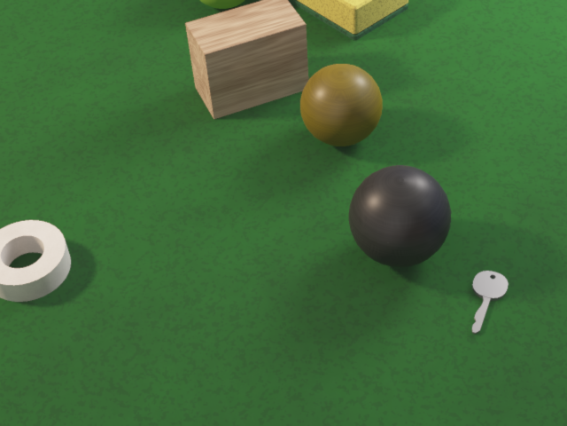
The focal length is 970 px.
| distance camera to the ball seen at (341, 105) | 75.1 cm |
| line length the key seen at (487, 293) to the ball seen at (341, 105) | 18.4 cm |
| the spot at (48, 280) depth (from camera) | 70.1 cm |
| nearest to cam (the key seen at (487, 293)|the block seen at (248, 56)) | The key |
